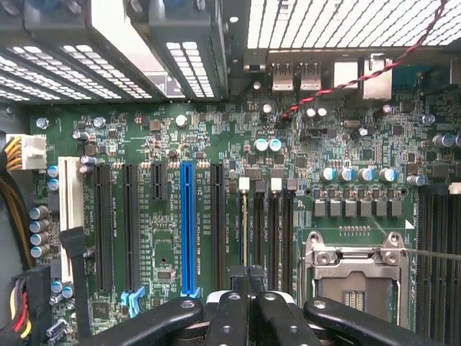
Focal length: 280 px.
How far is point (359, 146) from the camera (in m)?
0.196
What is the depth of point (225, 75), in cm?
14.9
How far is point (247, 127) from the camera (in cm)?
19.8
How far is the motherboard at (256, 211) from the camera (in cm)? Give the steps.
Physical span ≈ 27.2 cm
Edge pixels: (34, 221), (419, 205)
Apparent span = sqrt((419 - 34)^2 + (221 - 205)^2) = 385 px
Distance from the camera = focal length * physical span / apparent span = 280 * 27.2 / 385 = 19.8 cm
